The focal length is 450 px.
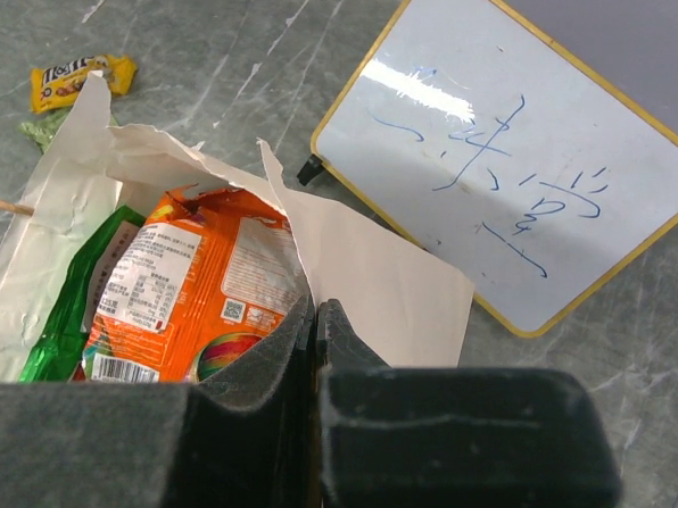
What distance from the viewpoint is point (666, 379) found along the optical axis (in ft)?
1.447

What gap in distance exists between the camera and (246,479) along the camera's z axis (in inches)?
1.85

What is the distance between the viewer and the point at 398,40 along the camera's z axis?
406mm

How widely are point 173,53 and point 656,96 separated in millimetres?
542

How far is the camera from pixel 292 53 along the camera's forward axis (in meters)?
0.526

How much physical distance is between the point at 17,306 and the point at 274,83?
36.6 centimetres

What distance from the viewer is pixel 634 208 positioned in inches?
14.59

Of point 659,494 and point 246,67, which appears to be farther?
point 246,67

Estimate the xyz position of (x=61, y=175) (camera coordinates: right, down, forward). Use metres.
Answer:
(-0.170, -0.048, 0.270)

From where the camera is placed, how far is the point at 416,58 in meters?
0.404

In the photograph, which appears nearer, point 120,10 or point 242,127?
point 242,127

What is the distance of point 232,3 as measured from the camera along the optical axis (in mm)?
542

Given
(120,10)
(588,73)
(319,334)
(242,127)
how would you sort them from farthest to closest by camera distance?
(120,10) → (242,127) → (588,73) → (319,334)

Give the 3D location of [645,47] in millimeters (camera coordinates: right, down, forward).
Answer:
(297, -200, 428)

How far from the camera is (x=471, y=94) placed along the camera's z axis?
0.395 metres

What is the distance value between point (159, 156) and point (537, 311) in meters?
0.351

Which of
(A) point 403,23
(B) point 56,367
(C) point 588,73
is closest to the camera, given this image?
(B) point 56,367

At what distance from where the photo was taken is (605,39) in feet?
1.458

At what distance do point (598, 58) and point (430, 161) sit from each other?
22.6 cm

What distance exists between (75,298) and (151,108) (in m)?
0.330

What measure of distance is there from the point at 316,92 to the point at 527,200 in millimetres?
265

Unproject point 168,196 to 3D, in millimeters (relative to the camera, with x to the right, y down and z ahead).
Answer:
(-105, -36, 274)

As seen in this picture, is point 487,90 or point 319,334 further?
point 487,90
